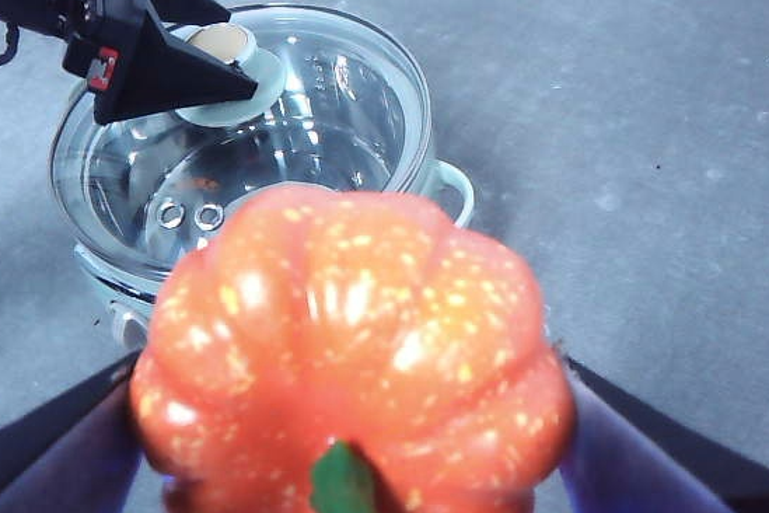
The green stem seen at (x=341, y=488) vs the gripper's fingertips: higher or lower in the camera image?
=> lower
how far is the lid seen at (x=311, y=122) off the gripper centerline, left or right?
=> left 2.8 centimetres
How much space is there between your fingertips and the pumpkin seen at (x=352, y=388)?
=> 3.5 centimetres
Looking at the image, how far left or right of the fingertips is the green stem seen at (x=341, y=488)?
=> left 0.1 centimetres
